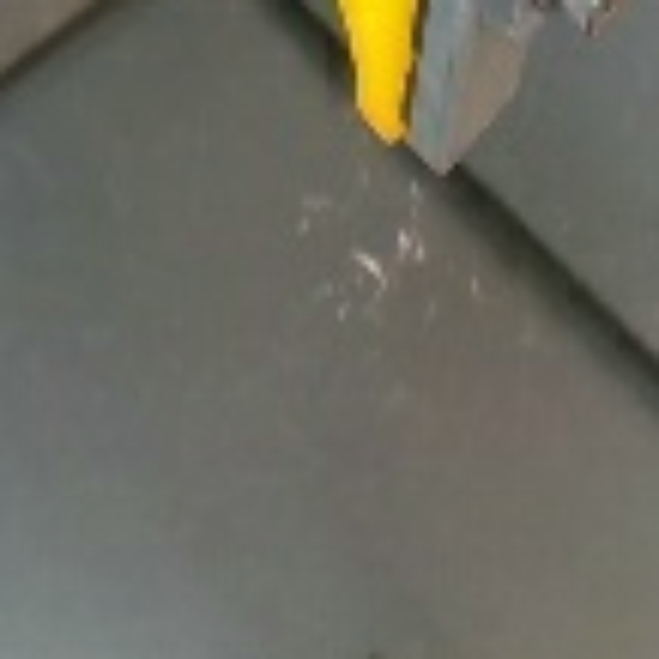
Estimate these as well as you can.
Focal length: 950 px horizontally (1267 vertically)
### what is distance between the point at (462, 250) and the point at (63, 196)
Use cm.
The point at (462, 250) and the point at (63, 196) are 13.7cm apart.

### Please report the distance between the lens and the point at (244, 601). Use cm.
From the viewpoint of this photo, the point at (244, 601) is 27.1cm away.

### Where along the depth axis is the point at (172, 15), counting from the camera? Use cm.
The estimated depth of the point at (172, 15) from the camera is 35.9cm.

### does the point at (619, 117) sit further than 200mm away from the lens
yes

